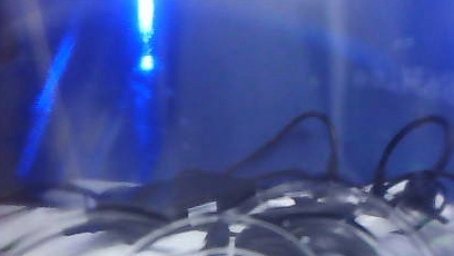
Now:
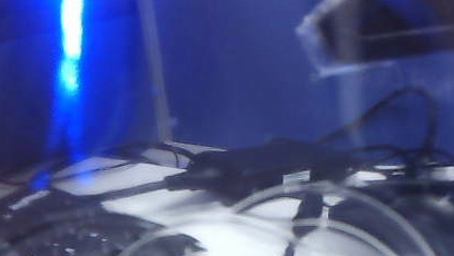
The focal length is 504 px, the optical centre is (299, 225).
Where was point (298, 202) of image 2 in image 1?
[204, 233]
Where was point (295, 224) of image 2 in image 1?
[202, 255]
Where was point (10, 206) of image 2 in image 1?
out of view
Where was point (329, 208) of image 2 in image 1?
[235, 237]
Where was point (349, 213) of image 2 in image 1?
[254, 240]
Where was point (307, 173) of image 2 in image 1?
[214, 203]
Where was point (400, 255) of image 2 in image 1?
out of view
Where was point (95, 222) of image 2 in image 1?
out of view
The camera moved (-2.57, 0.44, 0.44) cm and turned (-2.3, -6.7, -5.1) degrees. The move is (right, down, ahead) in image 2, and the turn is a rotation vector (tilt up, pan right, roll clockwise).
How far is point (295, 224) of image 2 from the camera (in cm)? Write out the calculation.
Same point in image 1: (202, 255)
Lens distortion: small
With the camera's turn undone = (202, 255) rotated by (2.3, 6.7, 5.1) degrees = (261, 228)
Disparity in x = 261 − 295 = -34 px
Pixels from centre = 261 − 299 = -38 px
Depth = (focal length × move right − pixels from centre × move ahead) ÷ disparity = (504 × (-2.57) − (-38) × 0.44) ÷ (-34) = (-1295.28 − (-16.72)) ÷ (-34) = -1278.56 ÷ (-34) = 37.6 cm
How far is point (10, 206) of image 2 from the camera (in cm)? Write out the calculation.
Same point in image 1: out of view, so can't triangulate
Depth ≈ 33.0 cm
